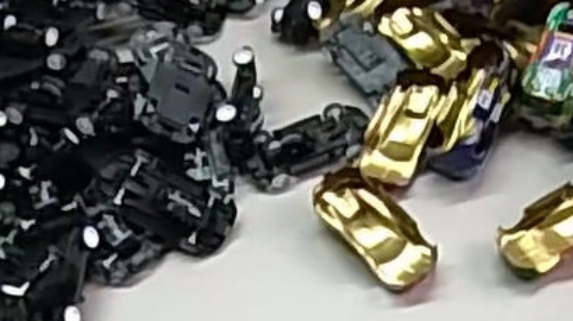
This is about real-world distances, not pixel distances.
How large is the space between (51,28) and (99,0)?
0.132ft

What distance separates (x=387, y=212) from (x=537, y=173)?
0.240 feet

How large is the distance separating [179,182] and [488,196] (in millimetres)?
143

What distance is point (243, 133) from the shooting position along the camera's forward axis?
1.542 ft

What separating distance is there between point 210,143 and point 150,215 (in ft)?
0.156

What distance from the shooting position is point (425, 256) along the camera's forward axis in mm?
426

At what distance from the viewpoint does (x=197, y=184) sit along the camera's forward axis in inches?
18.15

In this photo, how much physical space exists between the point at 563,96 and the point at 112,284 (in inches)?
8.77

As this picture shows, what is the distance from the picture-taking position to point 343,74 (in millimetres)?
498

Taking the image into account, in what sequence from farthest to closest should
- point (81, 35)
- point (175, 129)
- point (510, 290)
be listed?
1. point (81, 35)
2. point (175, 129)
3. point (510, 290)

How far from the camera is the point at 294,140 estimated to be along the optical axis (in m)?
0.470

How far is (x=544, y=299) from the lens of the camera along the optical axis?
41.6 cm

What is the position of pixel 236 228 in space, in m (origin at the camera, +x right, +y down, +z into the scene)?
(-0.023, 0.031, 0.457)

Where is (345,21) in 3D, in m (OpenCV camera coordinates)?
(0.031, -0.073, 0.510)

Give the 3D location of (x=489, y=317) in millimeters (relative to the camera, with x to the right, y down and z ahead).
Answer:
(87, 67, 416)

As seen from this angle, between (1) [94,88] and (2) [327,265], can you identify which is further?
(1) [94,88]

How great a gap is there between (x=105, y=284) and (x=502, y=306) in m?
0.177

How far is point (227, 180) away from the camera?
46.7 centimetres

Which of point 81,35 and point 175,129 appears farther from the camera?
point 81,35

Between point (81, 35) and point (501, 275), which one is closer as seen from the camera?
point (501, 275)

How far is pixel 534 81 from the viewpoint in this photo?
1.487ft

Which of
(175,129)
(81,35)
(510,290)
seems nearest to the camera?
(510,290)

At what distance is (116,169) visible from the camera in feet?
1.509
